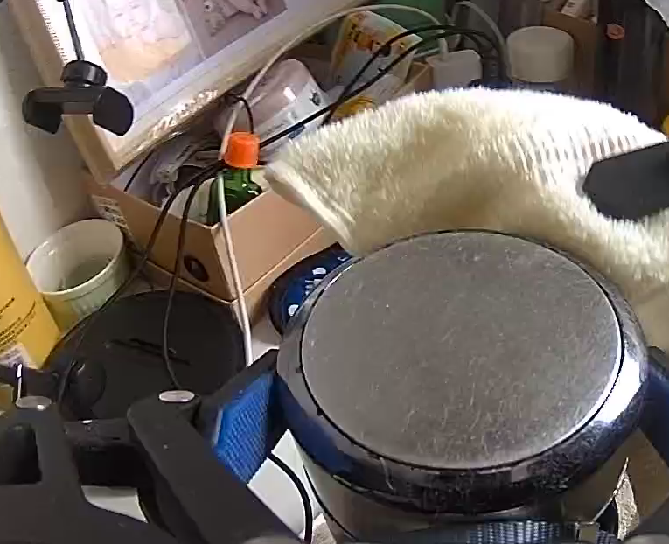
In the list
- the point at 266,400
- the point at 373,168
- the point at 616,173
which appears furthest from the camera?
the point at 373,168

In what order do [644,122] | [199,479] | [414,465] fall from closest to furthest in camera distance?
[199,479]
[414,465]
[644,122]

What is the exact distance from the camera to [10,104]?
1.523 feet

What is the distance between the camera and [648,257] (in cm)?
14.3

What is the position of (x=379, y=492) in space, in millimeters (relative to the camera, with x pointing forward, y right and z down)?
(102, 6, 36)

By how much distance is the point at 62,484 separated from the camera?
0.077 meters

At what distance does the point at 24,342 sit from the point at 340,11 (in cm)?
43.0

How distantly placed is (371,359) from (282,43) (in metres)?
0.520

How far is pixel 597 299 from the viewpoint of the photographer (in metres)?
0.118

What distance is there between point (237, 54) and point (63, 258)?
233 millimetres

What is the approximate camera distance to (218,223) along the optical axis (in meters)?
0.432

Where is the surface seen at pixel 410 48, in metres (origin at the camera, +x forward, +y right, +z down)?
(0.574, 0.066, -0.204)

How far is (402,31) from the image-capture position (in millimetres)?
580

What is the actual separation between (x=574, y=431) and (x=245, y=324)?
38.3 cm

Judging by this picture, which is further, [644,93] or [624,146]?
[644,93]

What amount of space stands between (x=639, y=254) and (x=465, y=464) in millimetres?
77

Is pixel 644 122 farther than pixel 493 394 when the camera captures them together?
Yes

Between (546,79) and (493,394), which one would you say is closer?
(493,394)

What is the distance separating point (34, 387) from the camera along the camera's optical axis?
1.121 feet

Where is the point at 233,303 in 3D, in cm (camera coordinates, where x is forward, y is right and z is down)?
(46.8, -7.3, 2.3)

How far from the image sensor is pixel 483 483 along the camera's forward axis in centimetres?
9.7

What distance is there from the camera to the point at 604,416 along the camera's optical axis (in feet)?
0.330

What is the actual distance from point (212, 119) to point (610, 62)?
1.149 feet
